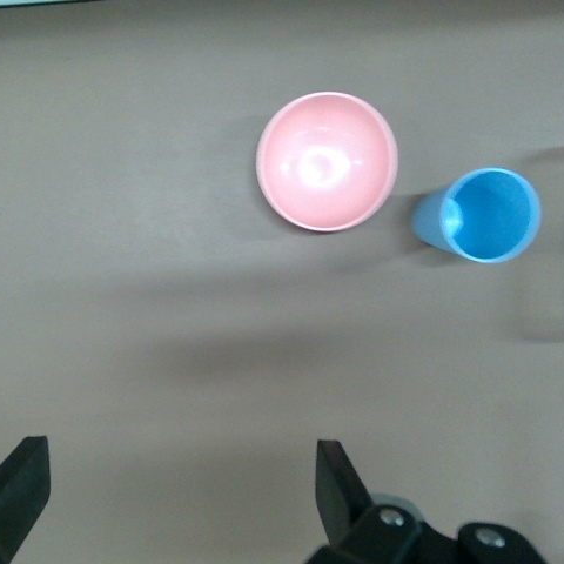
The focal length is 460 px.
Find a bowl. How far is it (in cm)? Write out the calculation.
Pixel: (327, 147)
Edges: (256, 161), (396, 161)
Apparent size = 396 - 256 = 140 px
Physical size ≈ 13.9 cm
Distance from the camera = focal length × physical size / apparent size = 460 × 13.9 / 140 = 45.7 cm
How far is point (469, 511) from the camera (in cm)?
54.1
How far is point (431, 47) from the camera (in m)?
0.485
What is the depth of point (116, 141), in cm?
50.4
